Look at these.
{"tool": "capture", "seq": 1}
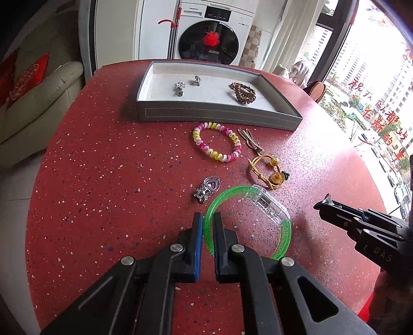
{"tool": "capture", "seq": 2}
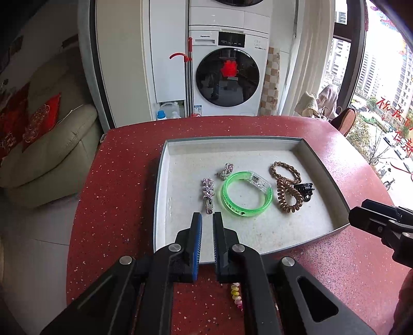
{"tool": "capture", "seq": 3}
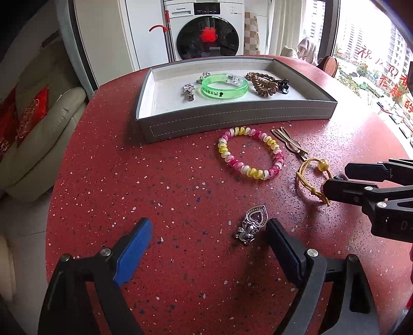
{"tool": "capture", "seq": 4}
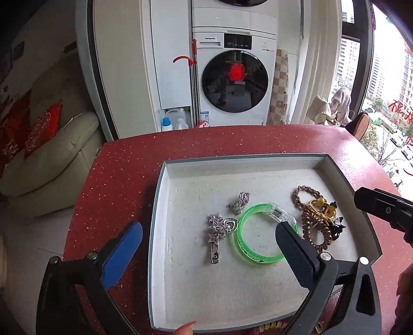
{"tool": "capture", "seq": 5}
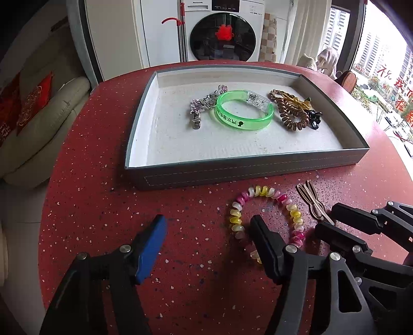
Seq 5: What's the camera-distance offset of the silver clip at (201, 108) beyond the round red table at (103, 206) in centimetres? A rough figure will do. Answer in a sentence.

Relative to the round red table at (103, 206), the silver clip at (201, 108) is further back by 6 cm.

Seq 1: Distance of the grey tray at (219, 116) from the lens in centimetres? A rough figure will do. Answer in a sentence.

Seen from the camera, the grey tray at (219, 116) lies at a depth of 23 cm.

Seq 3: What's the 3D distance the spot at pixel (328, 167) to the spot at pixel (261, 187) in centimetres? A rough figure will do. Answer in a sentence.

Measured in 3D, the distance from the spot at pixel (328, 167) to the spot at pixel (261, 187) is 8 cm.

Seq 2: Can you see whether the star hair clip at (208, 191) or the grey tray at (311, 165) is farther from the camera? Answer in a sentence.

Of the star hair clip at (208, 191) and the grey tray at (311, 165), the more distant from the viewpoint is the grey tray.

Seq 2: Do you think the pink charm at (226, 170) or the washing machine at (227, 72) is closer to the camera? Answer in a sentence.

The nearer to the camera, of the pink charm at (226, 170) and the washing machine at (227, 72), is the pink charm.

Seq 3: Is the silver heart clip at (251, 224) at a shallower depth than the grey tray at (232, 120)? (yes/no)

Yes

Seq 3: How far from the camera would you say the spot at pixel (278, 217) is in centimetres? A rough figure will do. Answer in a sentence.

The camera depth at the spot at pixel (278, 217) is 12 cm.

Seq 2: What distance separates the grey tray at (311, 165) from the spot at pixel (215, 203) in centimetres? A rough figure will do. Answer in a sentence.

The real-world distance between the grey tray at (311, 165) and the spot at pixel (215, 203) is approximately 22 cm.

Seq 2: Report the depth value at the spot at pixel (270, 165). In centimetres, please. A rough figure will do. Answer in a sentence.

The spot at pixel (270, 165) appears at a camera distance of 28 cm.

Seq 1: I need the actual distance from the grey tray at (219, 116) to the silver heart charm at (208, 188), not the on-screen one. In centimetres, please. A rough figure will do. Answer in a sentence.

distance from the grey tray at (219, 116) to the silver heart charm at (208, 188) is roughly 12 cm

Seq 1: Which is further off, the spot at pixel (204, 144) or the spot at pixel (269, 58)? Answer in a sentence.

Out of the spot at pixel (204, 144) and the spot at pixel (269, 58), the one further from the camera is the spot at pixel (269, 58).

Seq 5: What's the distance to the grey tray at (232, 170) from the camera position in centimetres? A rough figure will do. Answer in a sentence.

The depth of the grey tray at (232, 170) is 13 cm.

